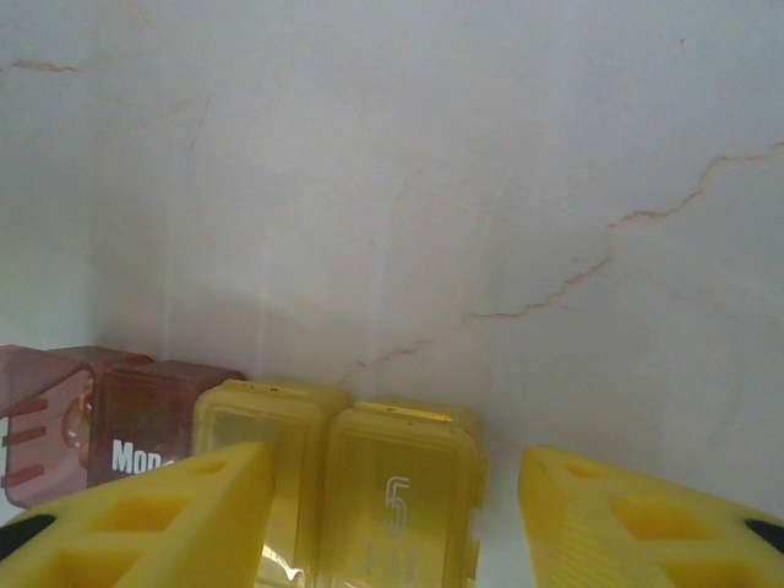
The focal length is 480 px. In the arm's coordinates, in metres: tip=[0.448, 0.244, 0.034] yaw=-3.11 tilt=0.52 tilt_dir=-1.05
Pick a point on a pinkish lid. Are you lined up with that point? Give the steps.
Pinkish lid: at (31, 373)
Spot straight below the gripper: (396, 466)
Error right in the image ≈ -0.090 m
Error up in the image ≈ 0.015 m
Image right, in the arm's axes = (cos(yaw), sin(yaw)) = (cos(-3.11), sin(-3.11)) = (-1.000, -0.032)
Image up, in the arm's axes = (-sin(yaw), cos(yaw)) = (0.032, -1.000)
Move = error right × image right + error up × image up = -0.090 × (-1.000, -0.032) + 0.015 × (0.032, -1.000) = (0.090, -0.012) m
New position = tip + move = (0.448, 0.244) + (0.090, -0.012) = (0.538, 0.232) m
Distance to move = √(0.090² + (-0.012)²) = 0.091 m
Lined up (within 0.02 m)? 0.091 ≥ 0.02, so no
